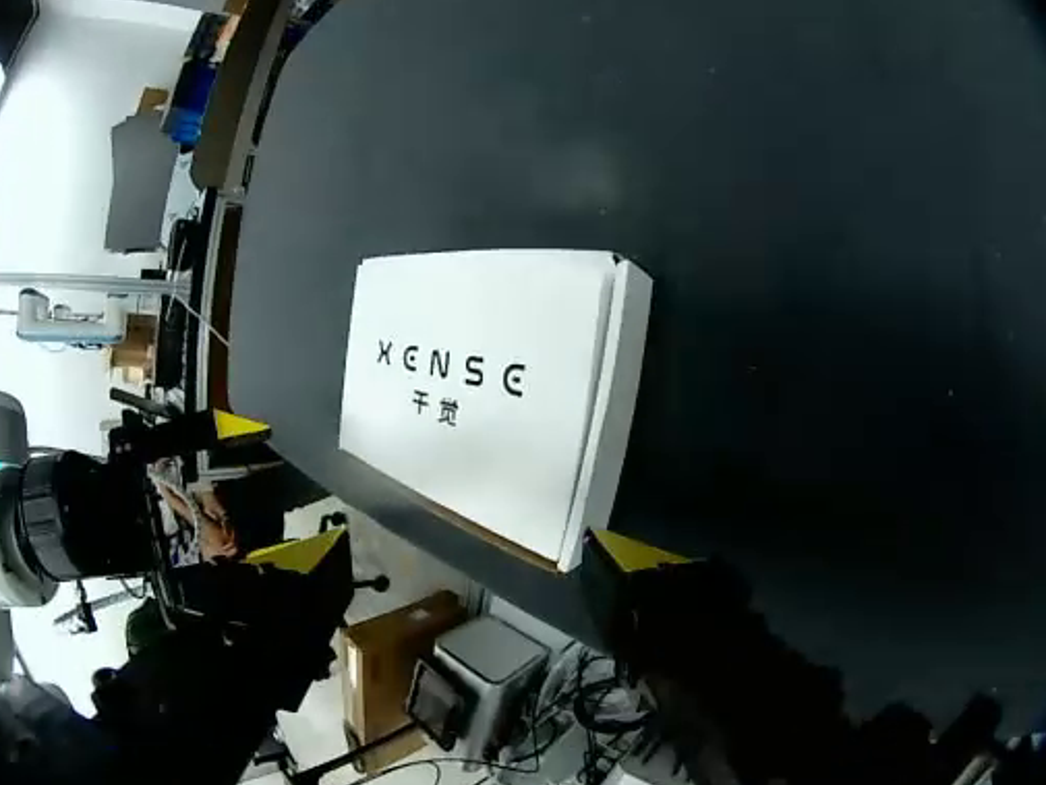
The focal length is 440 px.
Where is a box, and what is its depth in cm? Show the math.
Location: (487, 390)
Edge pixels: (466, 523), (508, 249)
Span in the image = √((508 − 466)² + (523 − 249)²) = 277 px
Real span ≈ 13.5 cm
Depth = focal length × real span / span in the image = 440 × 13.5 / 277 = 21.4 cm
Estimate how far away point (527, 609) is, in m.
0.237
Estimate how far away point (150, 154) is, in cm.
203.2
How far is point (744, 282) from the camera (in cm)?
16.0
